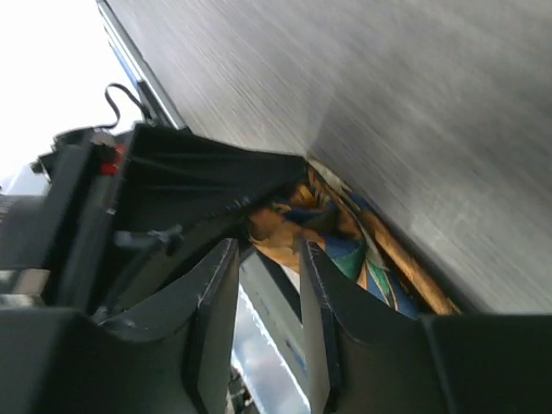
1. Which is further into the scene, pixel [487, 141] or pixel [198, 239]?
pixel [198, 239]
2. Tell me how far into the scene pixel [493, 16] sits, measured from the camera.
~94mm
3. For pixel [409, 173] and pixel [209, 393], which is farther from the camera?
pixel [409, 173]
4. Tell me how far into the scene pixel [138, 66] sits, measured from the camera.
~507mm
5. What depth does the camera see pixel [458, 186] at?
~125mm
